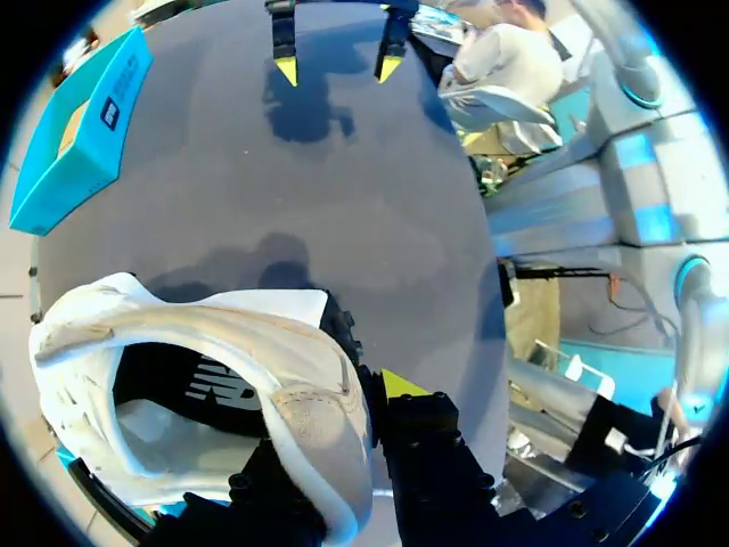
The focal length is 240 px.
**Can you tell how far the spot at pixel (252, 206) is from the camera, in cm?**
Estimated at 29.2 centimeters.

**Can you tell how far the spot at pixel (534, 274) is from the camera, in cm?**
Estimated at 106.1 centimeters.

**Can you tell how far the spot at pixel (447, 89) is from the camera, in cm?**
Estimated at 71.0 centimeters.

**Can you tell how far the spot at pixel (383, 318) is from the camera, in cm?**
Estimated at 34.6 centimeters.

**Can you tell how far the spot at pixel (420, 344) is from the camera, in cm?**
Estimated at 36.5 centimeters.

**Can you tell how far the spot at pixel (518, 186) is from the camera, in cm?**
Estimated at 61.3 centimeters.

